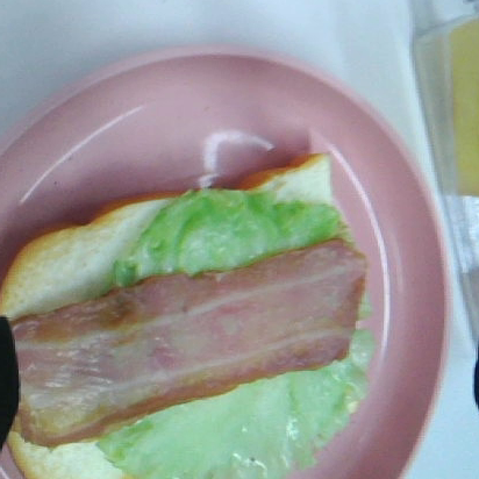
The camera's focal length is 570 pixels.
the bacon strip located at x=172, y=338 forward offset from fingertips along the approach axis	6.5 centimeters
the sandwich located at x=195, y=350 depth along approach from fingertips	6.7 centimeters
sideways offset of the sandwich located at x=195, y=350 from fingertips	1.7 centimeters to the left
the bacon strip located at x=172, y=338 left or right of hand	Left
